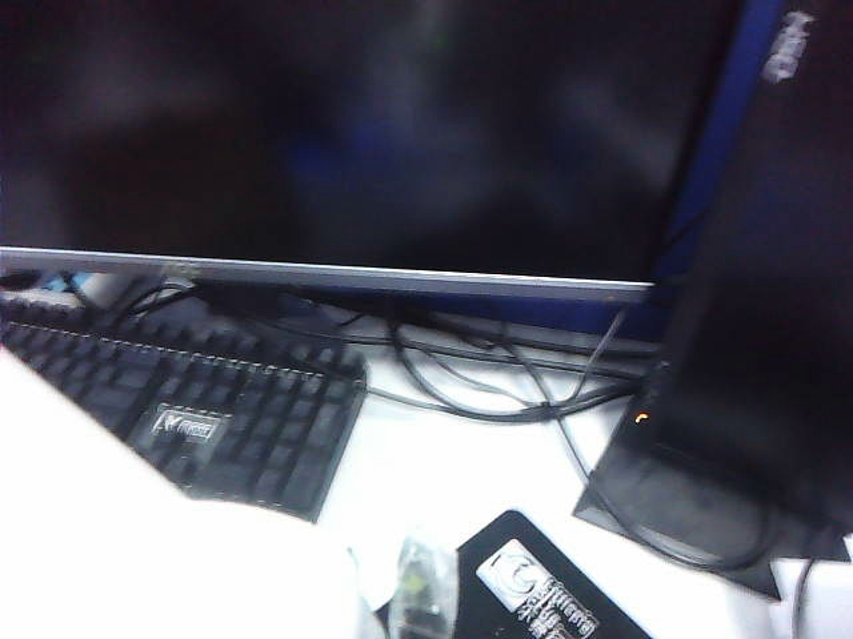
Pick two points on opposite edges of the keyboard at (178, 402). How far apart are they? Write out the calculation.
Real size ≈ 24.0 cm
Edge pixels: (40, 375), (347, 436)
Size in the image = √((347 - 40)² + (436 - 375)²) = 313 px
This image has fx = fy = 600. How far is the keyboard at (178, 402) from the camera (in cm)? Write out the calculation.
Depth = focal length · real size / size in the image = 600 · 24.0 / 313 = 46.0 cm
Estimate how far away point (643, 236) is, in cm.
38.8
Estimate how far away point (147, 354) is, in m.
0.473
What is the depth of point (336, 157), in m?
0.363
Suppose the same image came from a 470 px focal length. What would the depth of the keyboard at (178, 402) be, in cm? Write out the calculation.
Depth = focal length · real size / size in the image = 470 · 24.0 / 313 = 36.0 cm
